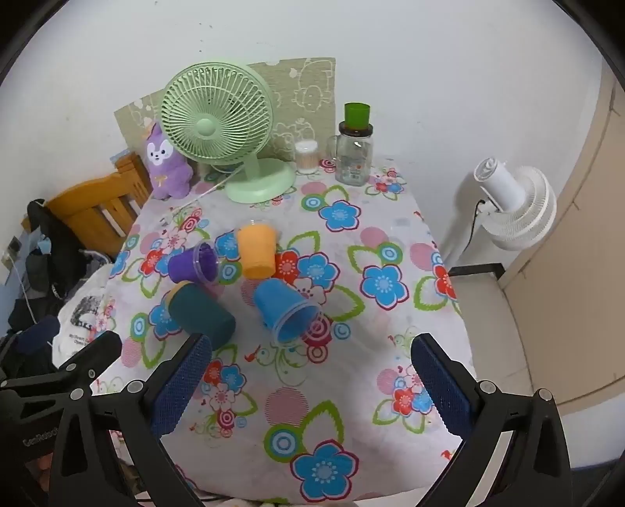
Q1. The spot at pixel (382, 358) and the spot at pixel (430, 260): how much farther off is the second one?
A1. About 3.6 inches.

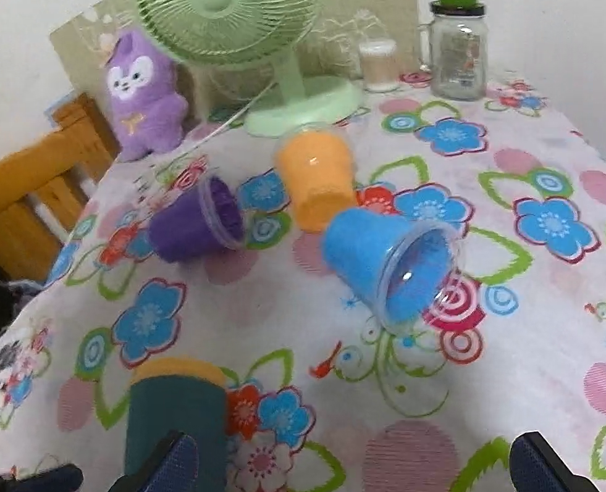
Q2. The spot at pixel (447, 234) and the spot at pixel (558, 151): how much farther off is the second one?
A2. About 4.8 inches.

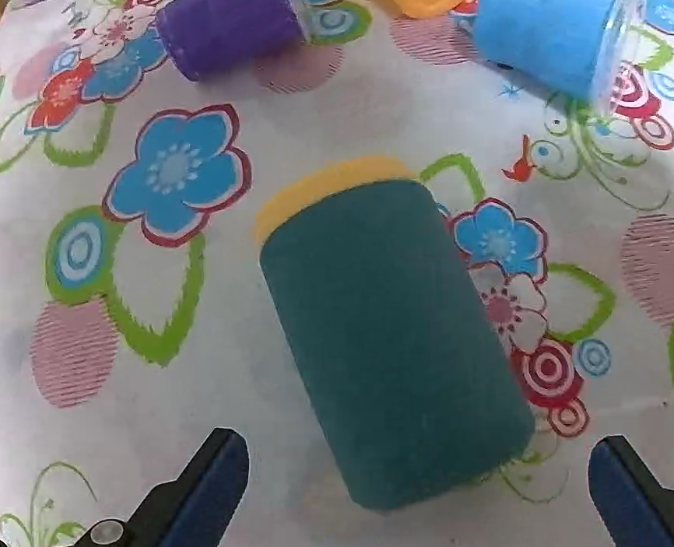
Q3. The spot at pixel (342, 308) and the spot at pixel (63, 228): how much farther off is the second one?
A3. About 3.8 inches.

